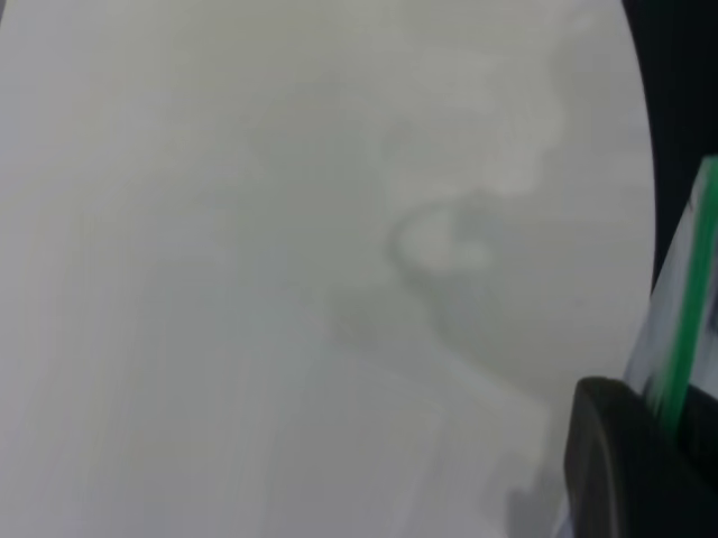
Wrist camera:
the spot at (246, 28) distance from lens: 0.378 m
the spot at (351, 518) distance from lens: 0.263 m
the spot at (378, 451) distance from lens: 0.270 m
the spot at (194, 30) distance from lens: 0.386 m
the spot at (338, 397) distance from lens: 0.283 m
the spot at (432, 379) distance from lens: 0.276 m
